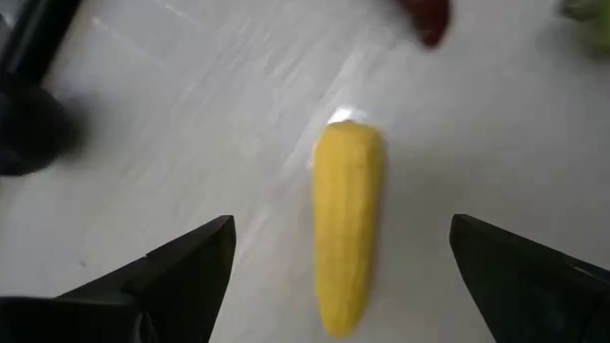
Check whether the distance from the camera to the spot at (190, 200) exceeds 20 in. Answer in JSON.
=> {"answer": false}
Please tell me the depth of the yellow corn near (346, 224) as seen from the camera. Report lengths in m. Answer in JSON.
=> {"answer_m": 0.176}
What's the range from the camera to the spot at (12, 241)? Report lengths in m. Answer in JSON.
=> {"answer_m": 0.270}
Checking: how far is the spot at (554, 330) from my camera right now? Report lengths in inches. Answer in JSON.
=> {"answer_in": 2.5}
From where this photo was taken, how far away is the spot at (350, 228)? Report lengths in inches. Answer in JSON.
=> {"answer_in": 6.9}
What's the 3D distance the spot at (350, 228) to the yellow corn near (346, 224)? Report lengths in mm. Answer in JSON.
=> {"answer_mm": 3}
